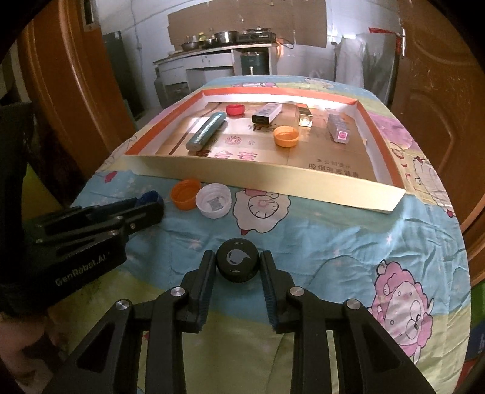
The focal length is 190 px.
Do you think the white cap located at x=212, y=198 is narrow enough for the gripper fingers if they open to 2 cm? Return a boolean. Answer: False
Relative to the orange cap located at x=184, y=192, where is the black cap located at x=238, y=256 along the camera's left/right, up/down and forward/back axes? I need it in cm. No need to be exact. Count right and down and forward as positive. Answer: +5, +5, -5
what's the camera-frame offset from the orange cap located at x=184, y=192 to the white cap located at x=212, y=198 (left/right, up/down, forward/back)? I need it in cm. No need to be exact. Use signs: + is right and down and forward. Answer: +3, +1, -1
